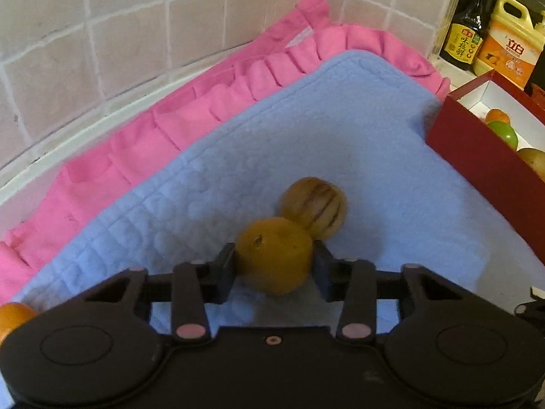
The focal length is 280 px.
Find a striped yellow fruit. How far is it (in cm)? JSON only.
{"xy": [314, 207], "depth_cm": 16.3}
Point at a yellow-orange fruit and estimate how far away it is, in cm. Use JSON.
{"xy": [275, 254], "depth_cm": 12.6}
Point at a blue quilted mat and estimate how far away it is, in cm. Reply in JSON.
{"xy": [386, 143], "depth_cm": 26.8}
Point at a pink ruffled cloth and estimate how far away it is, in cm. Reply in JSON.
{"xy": [181, 121], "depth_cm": 23.8}
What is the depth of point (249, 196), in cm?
20.1
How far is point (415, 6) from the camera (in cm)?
31.6
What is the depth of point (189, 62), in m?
0.265
